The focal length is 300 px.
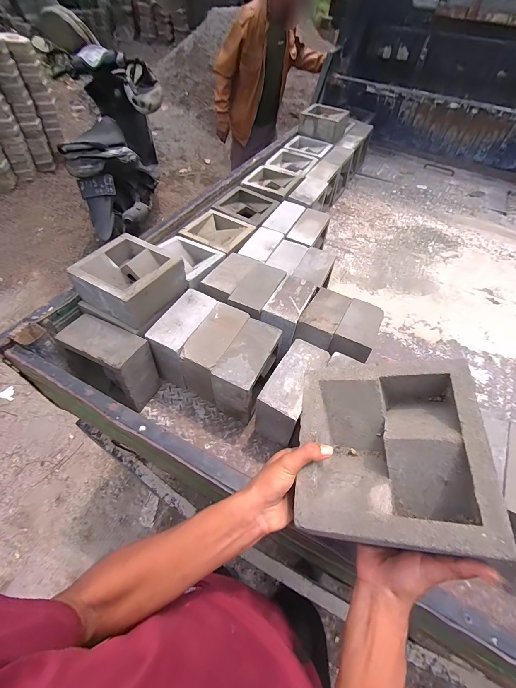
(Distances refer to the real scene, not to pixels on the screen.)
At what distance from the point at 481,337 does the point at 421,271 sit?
355 mm

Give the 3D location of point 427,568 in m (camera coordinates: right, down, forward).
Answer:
(0.177, 0.234, 0.312)

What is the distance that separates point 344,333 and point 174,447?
48.4cm

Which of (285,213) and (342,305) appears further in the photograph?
(285,213)

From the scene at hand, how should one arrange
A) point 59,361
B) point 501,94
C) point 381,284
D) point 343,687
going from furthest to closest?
1. point 501,94
2. point 381,284
3. point 59,361
4. point 343,687

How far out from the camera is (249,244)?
3.356ft

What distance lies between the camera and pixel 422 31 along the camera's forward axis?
1.44 metres

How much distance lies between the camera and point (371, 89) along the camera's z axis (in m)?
1.62

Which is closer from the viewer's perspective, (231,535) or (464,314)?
(231,535)

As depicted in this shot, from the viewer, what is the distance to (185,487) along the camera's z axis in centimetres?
83.9

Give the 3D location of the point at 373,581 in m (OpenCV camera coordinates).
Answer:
(0.131, 0.270, 0.339)

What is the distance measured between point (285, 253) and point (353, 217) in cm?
69.0

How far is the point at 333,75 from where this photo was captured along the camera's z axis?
5.415 feet

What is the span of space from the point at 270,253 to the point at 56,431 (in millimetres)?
1362

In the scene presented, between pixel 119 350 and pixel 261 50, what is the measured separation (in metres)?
1.86

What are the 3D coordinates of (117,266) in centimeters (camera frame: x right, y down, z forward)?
(-36.9, -20.3, 78.6)

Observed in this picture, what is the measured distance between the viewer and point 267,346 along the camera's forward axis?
0.74 metres

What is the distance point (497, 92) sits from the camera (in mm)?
1421

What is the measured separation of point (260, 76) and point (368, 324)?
175.1 centimetres

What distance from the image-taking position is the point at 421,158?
1860 millimetres

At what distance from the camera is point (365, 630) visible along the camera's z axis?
32.7 cm

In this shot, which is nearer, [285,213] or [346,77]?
[285,213]

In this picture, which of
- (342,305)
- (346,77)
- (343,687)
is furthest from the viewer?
(346,77)
